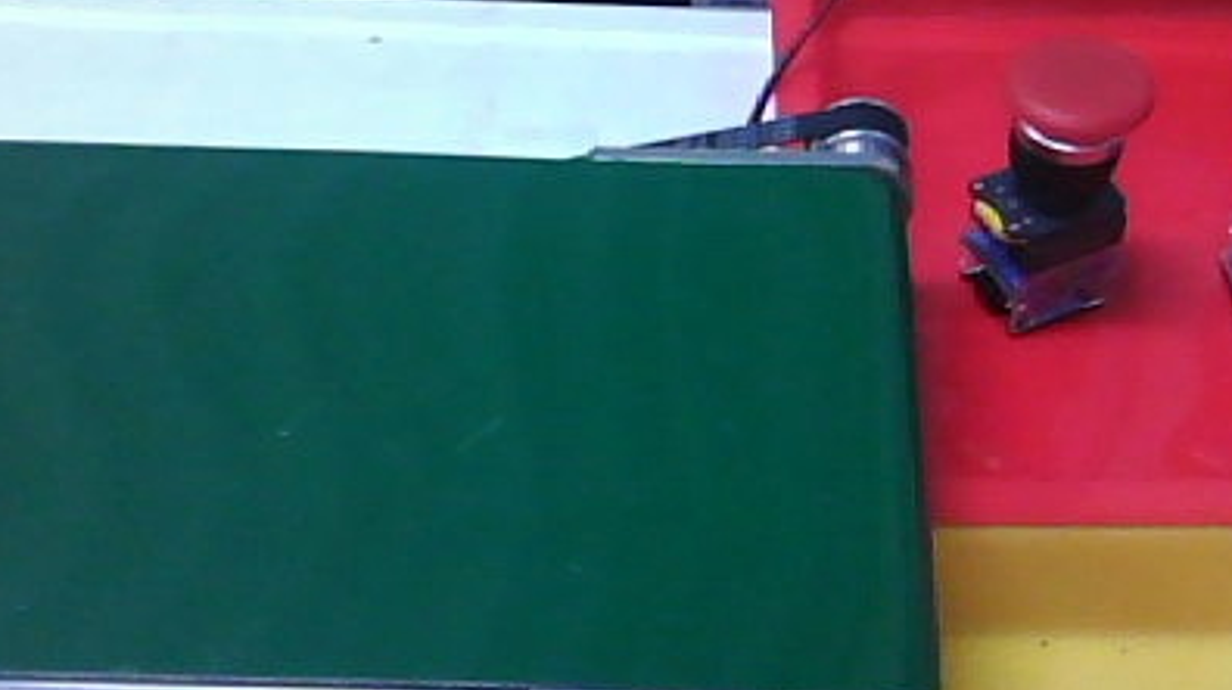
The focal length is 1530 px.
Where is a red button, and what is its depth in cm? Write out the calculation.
Position in the image: (1081, 91)
Edges: (1009, 93), (1152, 93)
Size in the image = 1152 - 1009 = 143 px
Real size ≈ 3.5 cm
Distance from the camera = focal length · real size / size in the image = 1530 · 3.5 / 143 = 37.4 cm
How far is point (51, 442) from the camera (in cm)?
31.3
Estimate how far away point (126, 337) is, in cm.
33.3
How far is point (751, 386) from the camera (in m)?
0.328
